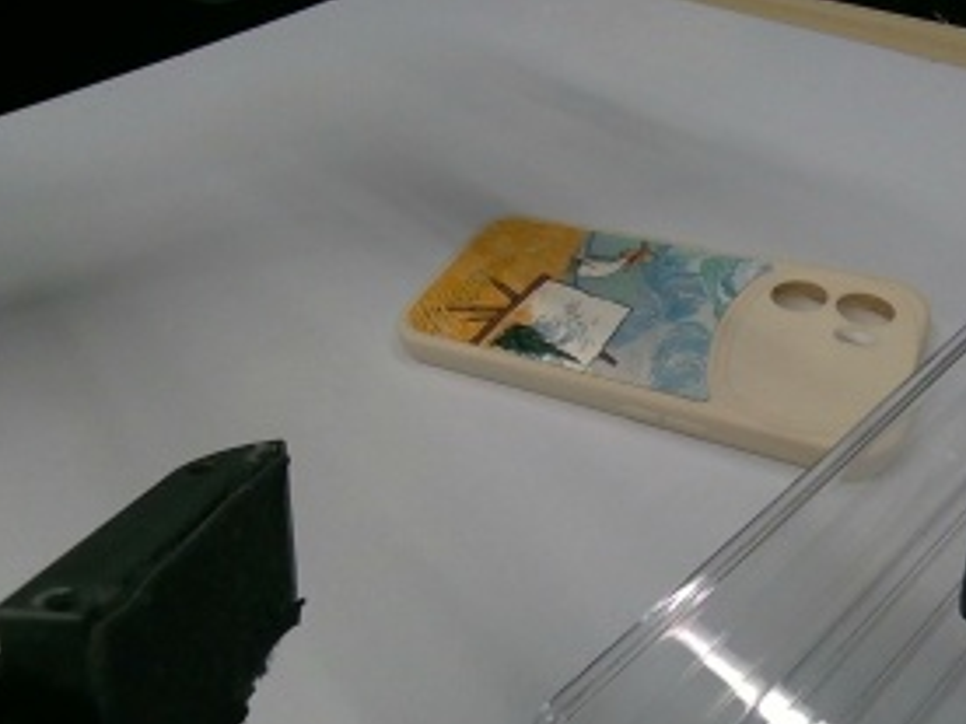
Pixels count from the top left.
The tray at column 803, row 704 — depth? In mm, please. 170
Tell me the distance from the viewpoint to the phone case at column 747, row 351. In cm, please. 23
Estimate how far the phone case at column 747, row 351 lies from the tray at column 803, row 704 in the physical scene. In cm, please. 11
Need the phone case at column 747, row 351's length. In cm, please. 16
